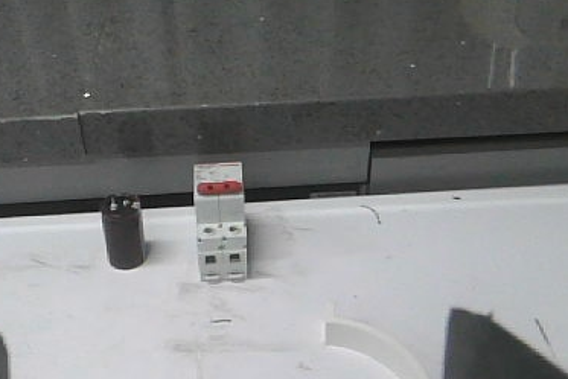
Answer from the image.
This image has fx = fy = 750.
Which of the dark cylinder at column 119, row 209 or the breaker could be slid left, as the camera sees it, without getting any closer to the other? the dark cylinder
Which direction should the breaker be nudged, right or left, to bring it sideways toward the dark cylinder at column 119, row 209 in the picture? left
